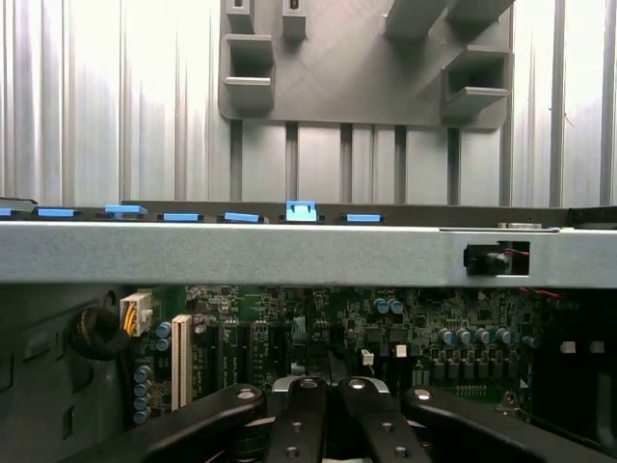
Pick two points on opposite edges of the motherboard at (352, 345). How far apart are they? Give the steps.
Physical size ≈ 27.8 cm
Edge pixels: (131, 356), (538, 337)
Size in the image = √((538 − 131)² + (356 − 337)²) = 407 px
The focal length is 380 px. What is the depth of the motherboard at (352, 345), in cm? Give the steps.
Distance = focal length × physical size / size in the image = 380 × 27.8 / 407 = 26.0 cm
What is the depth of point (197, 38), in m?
0.267
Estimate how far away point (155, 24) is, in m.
0.266
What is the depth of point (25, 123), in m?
0.262
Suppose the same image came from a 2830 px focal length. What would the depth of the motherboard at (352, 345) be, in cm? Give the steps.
Distance = focal length × physical size / size in the image = 2830 × 27.8 / 407 = 193.3 cm
